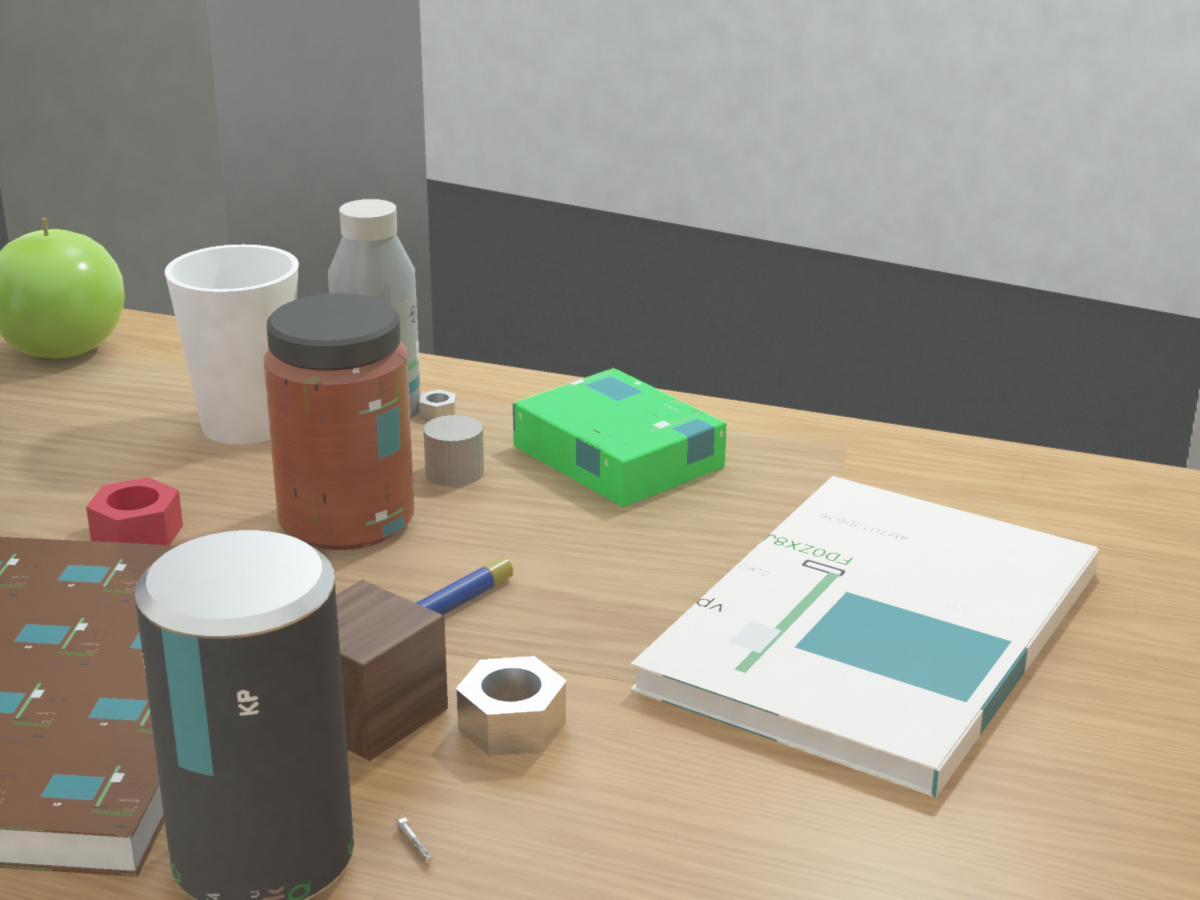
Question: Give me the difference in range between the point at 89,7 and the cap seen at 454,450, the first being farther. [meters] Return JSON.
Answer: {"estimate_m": 1.101}

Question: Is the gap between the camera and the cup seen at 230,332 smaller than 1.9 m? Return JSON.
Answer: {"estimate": true}

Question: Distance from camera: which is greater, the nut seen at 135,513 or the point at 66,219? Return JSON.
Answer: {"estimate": "point at 66,219"}

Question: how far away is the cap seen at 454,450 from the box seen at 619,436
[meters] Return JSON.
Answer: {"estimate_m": 0.084}

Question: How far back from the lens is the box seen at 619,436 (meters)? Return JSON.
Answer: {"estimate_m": 0.900}

